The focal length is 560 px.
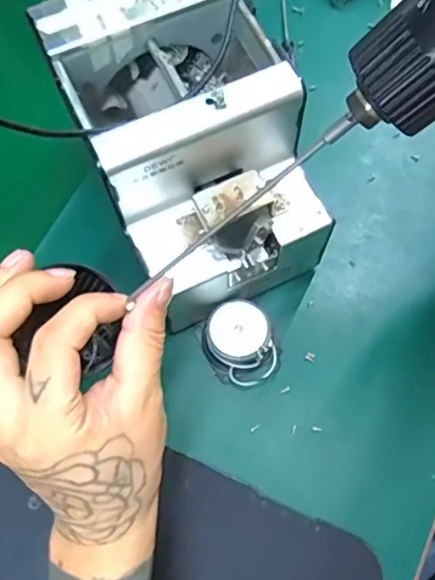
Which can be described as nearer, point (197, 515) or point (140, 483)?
point (140, 483)

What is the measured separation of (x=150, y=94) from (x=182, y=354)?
17.8cm

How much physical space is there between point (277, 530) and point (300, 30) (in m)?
0.42

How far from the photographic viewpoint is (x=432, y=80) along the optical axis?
0.507ft

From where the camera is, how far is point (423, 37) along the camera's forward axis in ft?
0.49

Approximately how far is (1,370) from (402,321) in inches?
11.70

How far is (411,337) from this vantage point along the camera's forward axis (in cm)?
41.7

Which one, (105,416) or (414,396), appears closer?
(105,416)

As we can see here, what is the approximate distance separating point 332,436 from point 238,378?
0.08 metres

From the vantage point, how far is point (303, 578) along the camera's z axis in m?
0.36

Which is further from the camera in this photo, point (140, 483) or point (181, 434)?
point (181, 434)

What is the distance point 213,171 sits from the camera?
1.218ft

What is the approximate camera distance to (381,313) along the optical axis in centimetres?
42.4

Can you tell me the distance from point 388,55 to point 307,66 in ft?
1.21

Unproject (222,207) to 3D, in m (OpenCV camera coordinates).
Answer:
(0.003, -0.050, 0.339)

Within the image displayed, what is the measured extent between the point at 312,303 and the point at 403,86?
27.5 centimetres

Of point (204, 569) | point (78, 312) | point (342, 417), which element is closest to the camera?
point (78, 312)

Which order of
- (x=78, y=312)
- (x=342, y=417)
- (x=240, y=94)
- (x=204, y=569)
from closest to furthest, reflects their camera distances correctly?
(x=78, y=312)
(x=240, y=94)
(x=204, y=569)
(x=342, y=417)

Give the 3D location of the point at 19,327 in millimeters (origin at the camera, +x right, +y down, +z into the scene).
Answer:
(-82, 16, 237)

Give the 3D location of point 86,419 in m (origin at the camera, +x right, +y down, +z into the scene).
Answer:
(-0.054, 0.053, 0.232)

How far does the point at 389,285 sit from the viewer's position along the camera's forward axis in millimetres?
430

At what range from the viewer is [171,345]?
16.11 inches

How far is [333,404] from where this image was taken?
400 millimetres
